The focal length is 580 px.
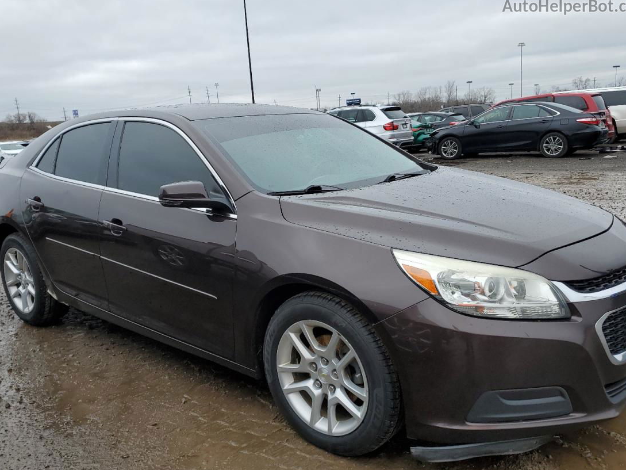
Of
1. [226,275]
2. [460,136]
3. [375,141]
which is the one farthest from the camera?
[460,136]

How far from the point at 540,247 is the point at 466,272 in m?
0.34

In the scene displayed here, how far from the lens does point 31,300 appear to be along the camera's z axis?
4.51 metres

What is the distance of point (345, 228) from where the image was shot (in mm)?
2555

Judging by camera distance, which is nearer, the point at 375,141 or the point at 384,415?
the point at 384,415

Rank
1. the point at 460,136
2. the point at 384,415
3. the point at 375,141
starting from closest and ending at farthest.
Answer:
the point at 384,415
the point at 375,141
the point at 460,136

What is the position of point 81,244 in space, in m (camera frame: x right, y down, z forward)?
(-1.49, 0.06, 3.75)

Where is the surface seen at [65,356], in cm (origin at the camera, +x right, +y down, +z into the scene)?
(-170, 83, 399)

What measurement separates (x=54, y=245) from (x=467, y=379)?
3014mm

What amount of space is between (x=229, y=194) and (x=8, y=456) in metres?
1.66

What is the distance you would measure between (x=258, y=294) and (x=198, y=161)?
90 cm

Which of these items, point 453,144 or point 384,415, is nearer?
point 384,415

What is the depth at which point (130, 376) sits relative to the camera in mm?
3624

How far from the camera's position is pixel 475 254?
2.29 meters

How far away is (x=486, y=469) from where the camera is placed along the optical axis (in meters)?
2.49

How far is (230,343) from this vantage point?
2974mm

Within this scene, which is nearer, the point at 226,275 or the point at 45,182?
the point at 226,275

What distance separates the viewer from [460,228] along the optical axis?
2.44 meters

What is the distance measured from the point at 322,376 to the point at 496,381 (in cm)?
78

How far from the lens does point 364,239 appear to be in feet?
8.07

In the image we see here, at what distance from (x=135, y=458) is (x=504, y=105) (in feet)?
50.3

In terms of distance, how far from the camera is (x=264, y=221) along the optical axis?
2787mm

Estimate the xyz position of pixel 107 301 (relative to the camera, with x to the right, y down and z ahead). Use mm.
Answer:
(-1311, 425, 3699)
